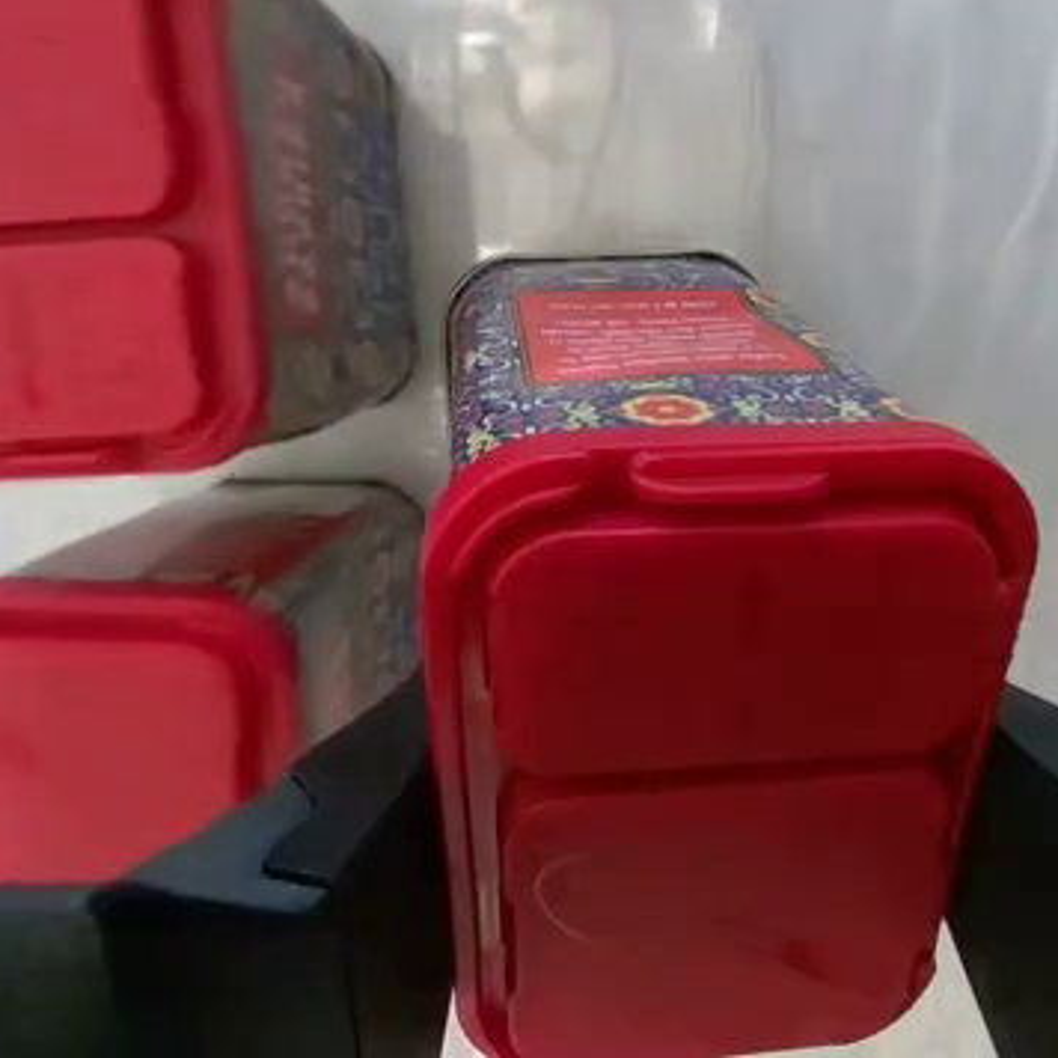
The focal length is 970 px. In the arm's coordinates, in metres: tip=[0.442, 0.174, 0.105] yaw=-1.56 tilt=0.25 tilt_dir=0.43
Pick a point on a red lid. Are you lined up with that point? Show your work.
Red lid: pixel (506, 884)
Going straight down, the gripper lands at: (688, 700)
Error right in the picture ~ -0.014 m
Error up in the picture ~ -0.005 m
Picture right, in the arm's axes = (cos(yaw), sin(yaw)) = (cos(-1.56), sin(-1.56)) = (0.011, -1.000)
Picture up, in the arm's axes = (-sin(yaw), cos(yaw)) = (1.000, 0.011)
Move = error right * picture right + error up * picture up = -0.014 * (0.011, -1.000) + (-0.005) * (1.000, 0.011) = (-0.005, 0.014) m
Goal = tip + move = (0.442, 0.174) + (-0.005, 0.014) = (0.437, 0.188) m
Length of the move = sqrt((-0.005)**2 + 0.014**2) = 0.015 m
Lined up (within 0.02 m)? 0.015 < 0.02, so yes
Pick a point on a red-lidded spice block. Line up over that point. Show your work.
Red-lidded spice block: pixel (726, 735)
Going straight down, the gripper lands at: (688, 700)
Error right in the picture ~ 0.003 m
Error up in the picture ~ 0.008 m, after correcting for the viewing angle (in raw pixels, the point is below the landing spot)
Picture right, in the arm's axes = (cos(yaw), sin(yaw)) = (cos(-1.56), sin(-1.56)) = (0.011, -1.000)
Picture up, in the arm's axes = (-sin(yaw), cos(yaw)) = (1.000, 0.011)
Move = error right * picture right + error up * picture up = 0.003 * (0.011, -1.000) + 0.008 * (1.000, 0.011) = (0.008, -0.003) m
Goal = tip + move = (0.442, 0.174) + (0.008, -0.003) = (0.450, 0.171) m
Length of the move = sqrt(0.008**2 + (-0.003)**2) = 0.009 m
Lined up to begin with (within 0.02 m)? 0.009 < 0.02, so yes
